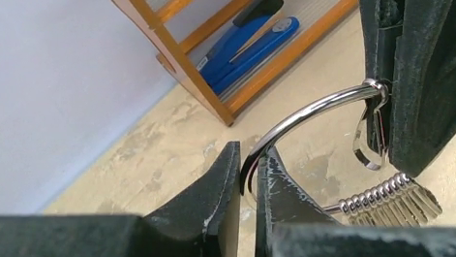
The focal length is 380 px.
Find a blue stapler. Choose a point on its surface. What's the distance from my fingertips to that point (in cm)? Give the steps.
Where the fingertips would meet: pixel (252, 152), depth ~ 14.8 cm
Blue stapler: pixel (230, 58), depth ~ 46.9 cm
Ahead = object depth - fingertip depth = 46.9 - 14.8 = 32.1 cm
Right of the fingertips ~ -4.4 cm
Down from the fingertips ~ -6.2 cm
Total distance = sqrt(ahead**2 + right**2 + down**2) = sqrt(32.1**2 + (-4.4)**2 + (-6.2)**2) = 33.0 cm
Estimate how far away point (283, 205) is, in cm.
8.7
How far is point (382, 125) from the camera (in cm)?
12.4
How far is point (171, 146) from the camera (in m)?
0.455
